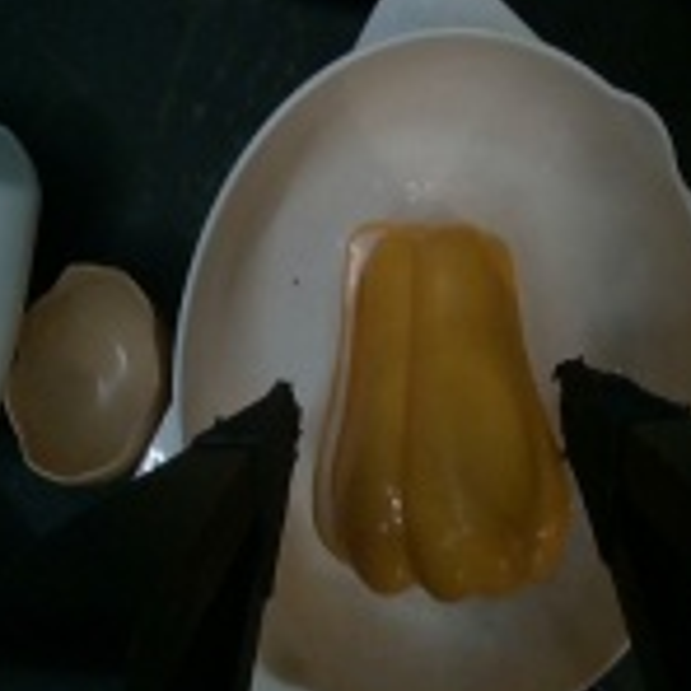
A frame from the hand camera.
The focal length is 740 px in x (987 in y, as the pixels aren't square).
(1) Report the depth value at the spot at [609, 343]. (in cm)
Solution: 17.8 cm, roughly.
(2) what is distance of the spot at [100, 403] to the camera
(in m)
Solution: Close to 0.210 m.
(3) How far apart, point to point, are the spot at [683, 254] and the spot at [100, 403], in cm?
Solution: roughly 15.5 cm
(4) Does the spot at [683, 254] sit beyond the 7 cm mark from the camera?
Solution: yes
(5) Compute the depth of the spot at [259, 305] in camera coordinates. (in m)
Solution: About 0.177 m.
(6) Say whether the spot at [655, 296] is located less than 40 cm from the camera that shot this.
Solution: yes
